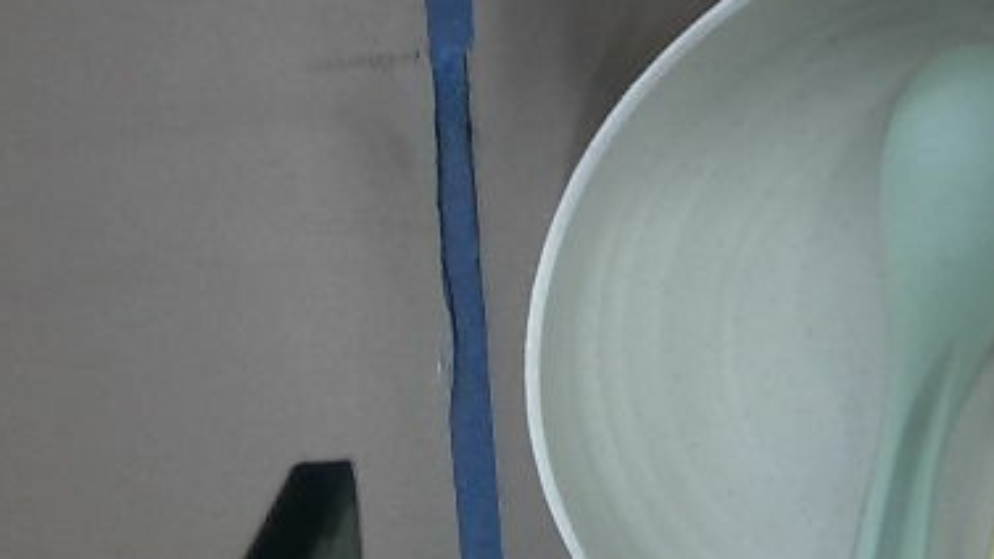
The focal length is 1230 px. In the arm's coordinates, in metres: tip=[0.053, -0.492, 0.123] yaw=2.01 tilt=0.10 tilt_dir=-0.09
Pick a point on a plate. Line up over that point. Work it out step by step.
Plate: pixel (705, 325)
Going straight down, the gripper lands at: (690, 225)
Error right in the image ≈ 0.003 m
Error up in the image ≈ -0.024 m
Image right, in the arm's axes = (cos(yaw), sin(yaw)) = (cos(2.01), sin(2.01)) = (-0.425, 0.905)
Image up, in the arm's axes = (-sin(yaw), cos(yaw)) = (-0.905, -0.425)
Move = error right · image right + error up · image up = 0.003 · (-0.425, 0.905) + (-0.024) · (-0.905, -0.425) = (0.020, 0.013) m
New position = tip + move = (0.053, -0.492) + (0.020, 0.013) = (0.073, -0.479) m
Length of the move = √(0.020² + 0.013²) = 0.024 m
Lined up already (within 0.02 m)? 0.024 ≥ 0.02, so no
